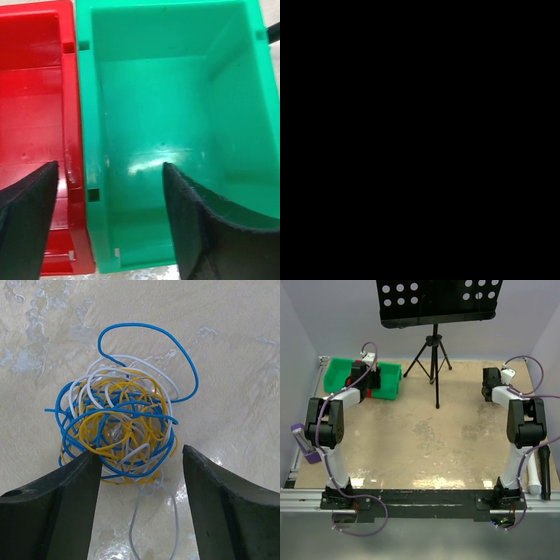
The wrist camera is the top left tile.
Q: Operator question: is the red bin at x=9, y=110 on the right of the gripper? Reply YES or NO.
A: NO
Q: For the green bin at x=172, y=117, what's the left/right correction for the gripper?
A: 51 mm right
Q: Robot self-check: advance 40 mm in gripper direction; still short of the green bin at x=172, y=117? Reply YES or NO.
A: YES
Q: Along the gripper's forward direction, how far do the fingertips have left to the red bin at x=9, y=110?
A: 80 mm
